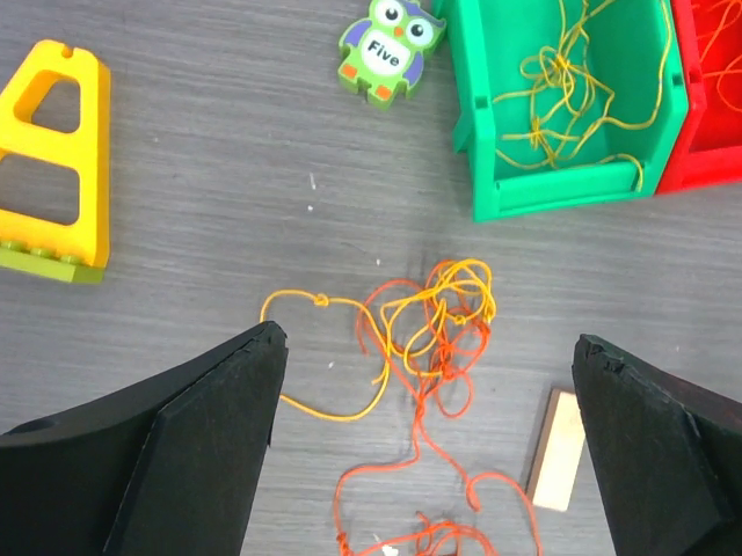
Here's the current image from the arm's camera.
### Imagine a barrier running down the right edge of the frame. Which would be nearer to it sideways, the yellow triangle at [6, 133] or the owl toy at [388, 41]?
the owl toy

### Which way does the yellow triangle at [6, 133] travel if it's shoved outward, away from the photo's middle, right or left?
left

